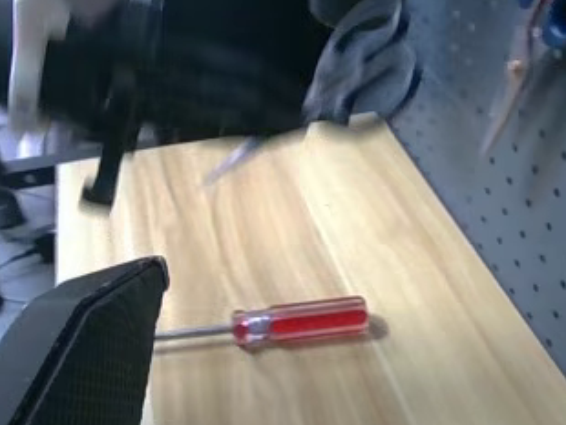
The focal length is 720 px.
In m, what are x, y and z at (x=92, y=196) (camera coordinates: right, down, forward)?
(-0.087, -0.007, 0.343)

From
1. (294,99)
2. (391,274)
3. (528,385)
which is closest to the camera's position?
(294,99)

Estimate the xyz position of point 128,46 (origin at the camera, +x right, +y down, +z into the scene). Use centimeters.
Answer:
(-6.0, -6.5, 29.1)

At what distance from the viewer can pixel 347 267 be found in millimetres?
514

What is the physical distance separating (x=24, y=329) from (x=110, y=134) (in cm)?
23.7

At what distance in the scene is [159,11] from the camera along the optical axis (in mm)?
298

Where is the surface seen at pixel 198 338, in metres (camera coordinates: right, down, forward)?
(-0.054, 0.082, 0.475)

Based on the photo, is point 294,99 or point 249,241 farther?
point 249,241

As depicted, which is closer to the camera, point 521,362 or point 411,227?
point 521,362

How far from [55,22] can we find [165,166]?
14.55 inches

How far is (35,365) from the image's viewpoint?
0.072 metres

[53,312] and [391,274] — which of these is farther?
[391,274]

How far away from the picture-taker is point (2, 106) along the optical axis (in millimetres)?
314

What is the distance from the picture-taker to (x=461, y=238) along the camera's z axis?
0.530m

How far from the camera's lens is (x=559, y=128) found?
369 millimetres

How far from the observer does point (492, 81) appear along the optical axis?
0.436 m

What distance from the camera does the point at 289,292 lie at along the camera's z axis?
1.633 ft

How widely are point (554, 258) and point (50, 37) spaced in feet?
0.933

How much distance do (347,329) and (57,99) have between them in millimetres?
236

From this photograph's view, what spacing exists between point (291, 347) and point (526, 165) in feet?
0.604

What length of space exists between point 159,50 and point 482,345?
27.1 centimetres

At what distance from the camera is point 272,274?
1.693 ft

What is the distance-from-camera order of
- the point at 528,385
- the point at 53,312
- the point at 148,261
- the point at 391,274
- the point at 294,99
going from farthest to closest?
the point at 391,274 → the point at 528,385 → the point at 294,99 → the point at 148,261 → the point at 53,312
